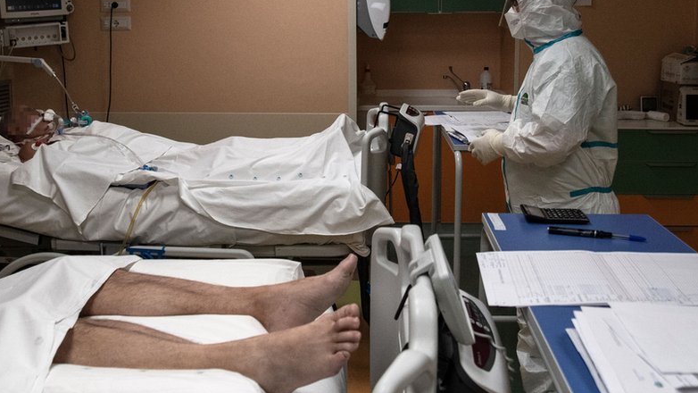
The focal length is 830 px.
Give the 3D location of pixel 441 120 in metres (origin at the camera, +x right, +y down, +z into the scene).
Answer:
(0.41, -0.34, 3.71)

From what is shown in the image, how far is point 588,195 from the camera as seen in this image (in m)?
2.93

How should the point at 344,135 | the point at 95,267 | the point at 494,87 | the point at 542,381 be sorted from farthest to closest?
the point at 494,87
the point at 344,135
the point at 542,381
the point at 95,267

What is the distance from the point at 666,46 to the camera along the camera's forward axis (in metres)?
4.78

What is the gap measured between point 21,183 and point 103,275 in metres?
1.12

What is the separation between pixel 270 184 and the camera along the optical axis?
117 inches

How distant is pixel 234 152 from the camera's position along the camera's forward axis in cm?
353

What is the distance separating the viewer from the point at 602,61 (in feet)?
9.54

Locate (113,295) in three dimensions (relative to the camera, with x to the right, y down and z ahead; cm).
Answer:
(-59, 25, 205)

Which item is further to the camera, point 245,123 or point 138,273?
point 245,123

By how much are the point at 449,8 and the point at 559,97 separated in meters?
2.38

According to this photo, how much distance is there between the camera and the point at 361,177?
3.09 meters

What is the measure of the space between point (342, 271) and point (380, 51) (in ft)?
11.7

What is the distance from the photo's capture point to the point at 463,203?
4.85m

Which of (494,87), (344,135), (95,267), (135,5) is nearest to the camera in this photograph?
(95,267)

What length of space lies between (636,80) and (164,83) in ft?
8.84

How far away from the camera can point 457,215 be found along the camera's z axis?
3.10m

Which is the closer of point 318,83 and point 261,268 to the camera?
point 261,268

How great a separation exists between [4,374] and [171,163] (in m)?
2.02

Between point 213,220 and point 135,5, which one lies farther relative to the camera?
point 135,5

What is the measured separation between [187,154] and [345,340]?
6.84 ft

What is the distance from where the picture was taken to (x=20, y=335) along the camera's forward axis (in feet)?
5.42

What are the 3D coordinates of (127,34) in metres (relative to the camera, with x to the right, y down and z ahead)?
(-1.24, -0.91, 4.60)
